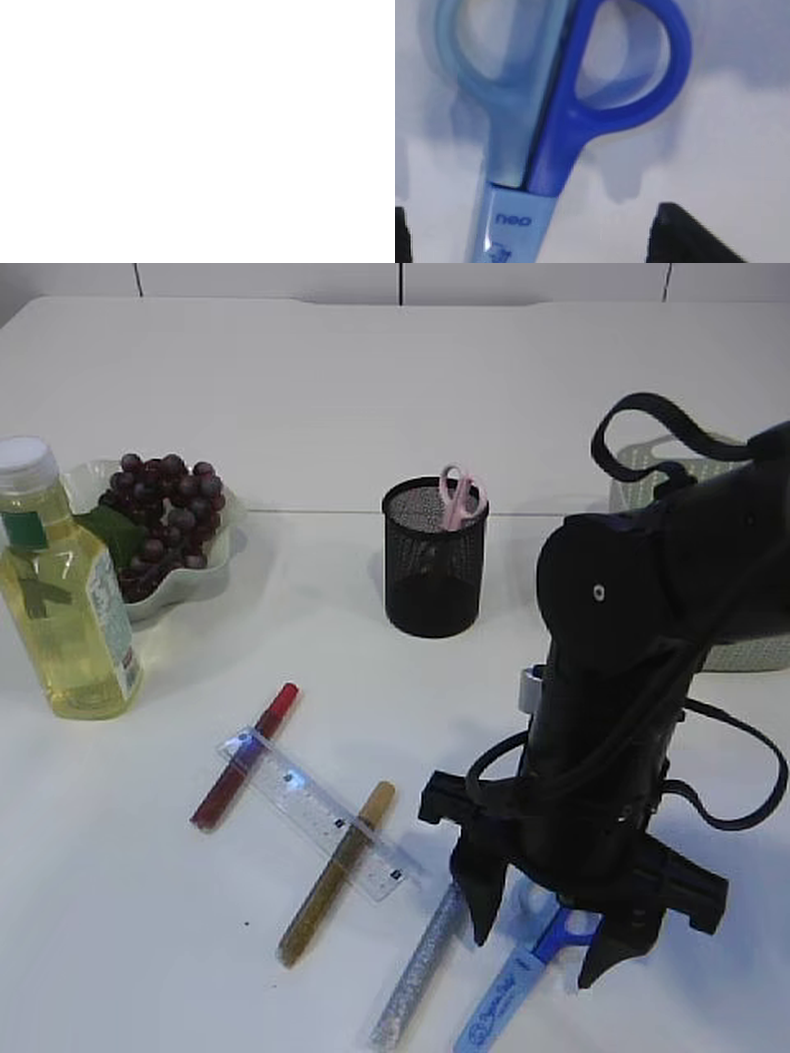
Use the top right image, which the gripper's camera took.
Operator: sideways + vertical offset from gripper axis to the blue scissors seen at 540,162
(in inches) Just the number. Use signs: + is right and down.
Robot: (+0.1, -0.4)
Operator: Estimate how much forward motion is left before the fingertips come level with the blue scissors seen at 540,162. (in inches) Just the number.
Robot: 0.3
